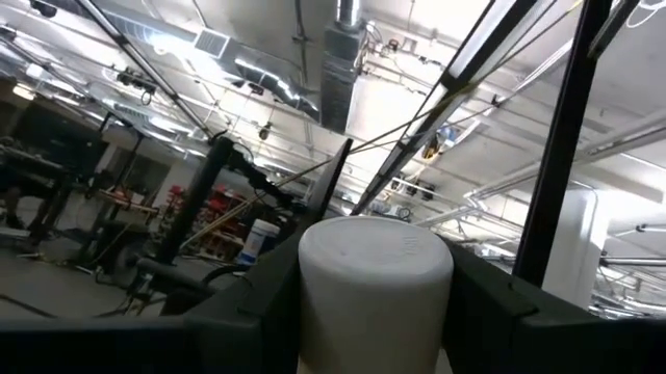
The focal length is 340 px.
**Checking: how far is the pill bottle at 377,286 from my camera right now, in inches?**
roughly 2.9 in

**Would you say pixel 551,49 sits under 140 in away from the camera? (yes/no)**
yes

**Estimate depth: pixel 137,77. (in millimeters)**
roughly 4739 mm

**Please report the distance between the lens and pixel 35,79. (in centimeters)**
roughly 485.6 cm

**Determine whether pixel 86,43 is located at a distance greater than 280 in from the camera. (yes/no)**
no

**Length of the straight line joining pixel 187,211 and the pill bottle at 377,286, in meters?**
roughly 0.944 m

